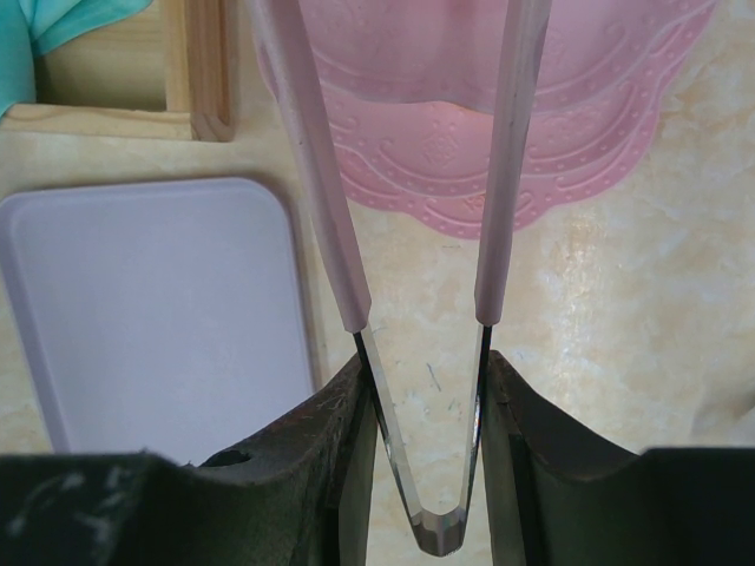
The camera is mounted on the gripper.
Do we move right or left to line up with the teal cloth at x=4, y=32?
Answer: left
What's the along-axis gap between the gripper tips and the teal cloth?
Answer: 9.2 inches
